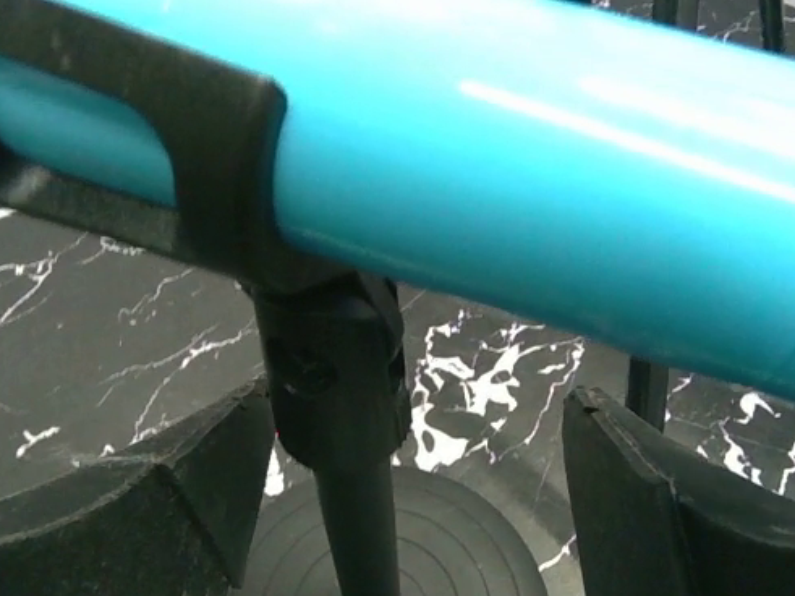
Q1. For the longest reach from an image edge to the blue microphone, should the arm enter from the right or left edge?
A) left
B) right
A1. A) left

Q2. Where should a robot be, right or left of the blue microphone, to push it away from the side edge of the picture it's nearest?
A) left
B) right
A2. B) right

